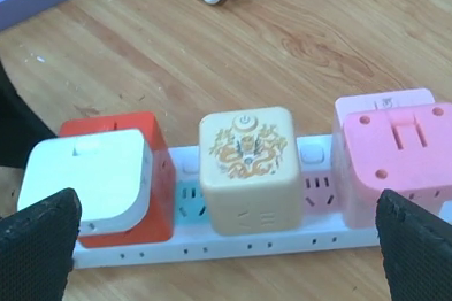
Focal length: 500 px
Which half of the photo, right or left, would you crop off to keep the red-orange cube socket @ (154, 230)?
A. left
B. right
B. right

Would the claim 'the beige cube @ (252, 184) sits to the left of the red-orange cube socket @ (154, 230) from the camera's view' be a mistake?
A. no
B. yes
B. yes

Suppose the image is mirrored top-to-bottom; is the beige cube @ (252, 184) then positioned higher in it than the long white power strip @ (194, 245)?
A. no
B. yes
A. no

